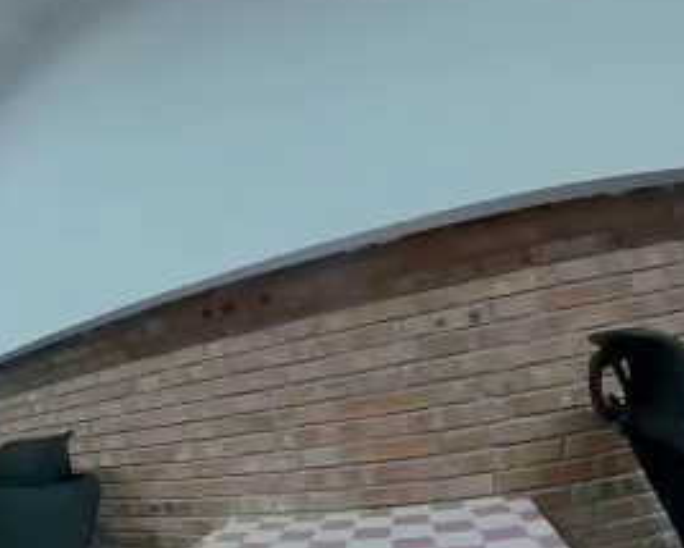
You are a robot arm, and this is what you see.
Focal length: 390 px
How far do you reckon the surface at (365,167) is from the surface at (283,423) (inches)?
27.2 in.
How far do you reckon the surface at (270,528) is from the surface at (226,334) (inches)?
22.0 in.
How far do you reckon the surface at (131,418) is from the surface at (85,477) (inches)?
10.1 in.
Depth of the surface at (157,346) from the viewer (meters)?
1.117 m.
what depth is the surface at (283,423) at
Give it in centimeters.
97.6 cm.
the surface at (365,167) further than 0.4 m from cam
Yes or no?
Yes.
